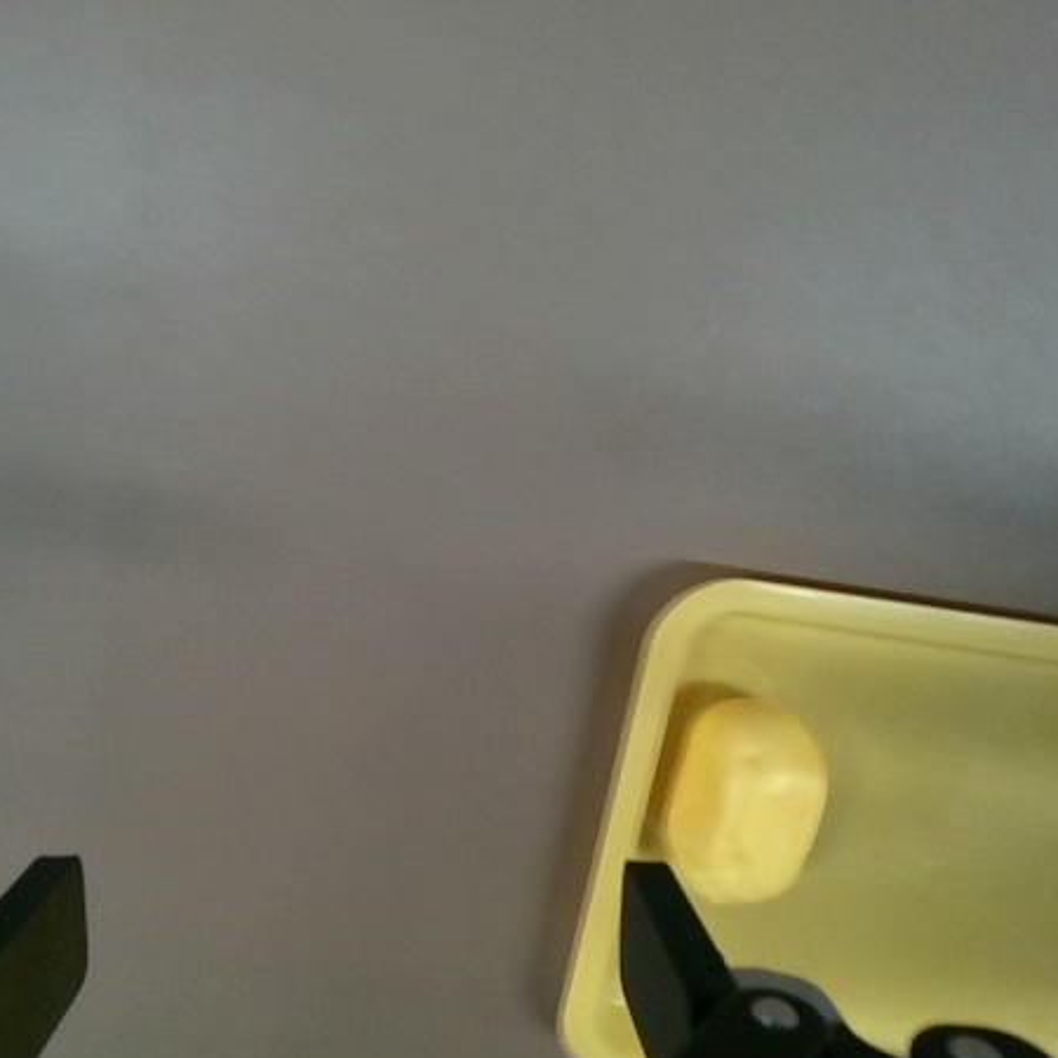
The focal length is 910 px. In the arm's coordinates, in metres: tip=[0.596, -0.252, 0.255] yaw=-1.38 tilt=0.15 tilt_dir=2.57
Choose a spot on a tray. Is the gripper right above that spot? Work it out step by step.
Tray: at (969, 779)
Spot straight below the gripper: (446, 604)
Offset right in the picture ≈ 0.236 m
Offset up in the picture ≈ -0.083 m
Picture right, in the arm's axes = (cos(yaw), sin(yaw)) = (cos(-1.38), sin(-1.38)) = (0.190, -0.982)
Picture up, in the arm's axes = (-sin(yaw), cos(yaw)) = (0.982, 0.190)
Move = offset right · picture right + offset up · picture up = 0.236 · (0.190, -0.982) + (-0.083) · (0.982, 0.190) = (-0.037, -0.248) m
Target = tip + move = (0.596, -0.252) + (-0.037, -0.248) = (0.559, -0.500) m
Length of the move = √((-0.037)² + (-0.248)²) = 0.251 m
Lined up (within 0.02 m)? 0.251 ≥ 0.02, so no
